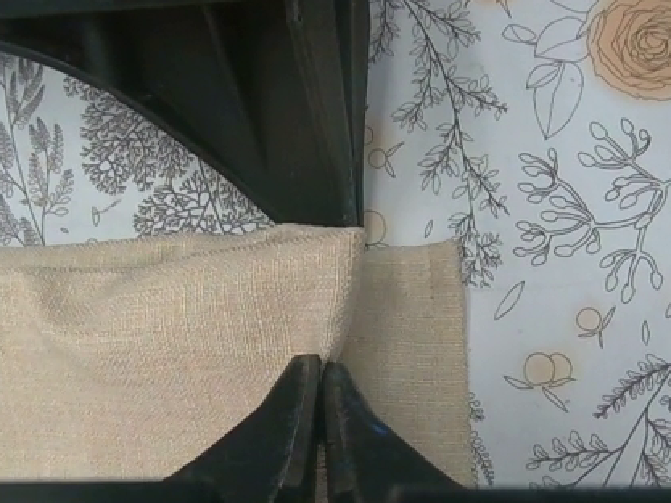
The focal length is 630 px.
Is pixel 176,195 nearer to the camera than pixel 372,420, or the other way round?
pixel 372,420

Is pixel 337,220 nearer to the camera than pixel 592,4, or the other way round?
pixel 337,220

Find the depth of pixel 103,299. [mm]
181

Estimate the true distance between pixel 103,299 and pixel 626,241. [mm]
153

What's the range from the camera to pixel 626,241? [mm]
186

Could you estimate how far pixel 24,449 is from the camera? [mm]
187

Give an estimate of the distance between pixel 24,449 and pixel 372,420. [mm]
136

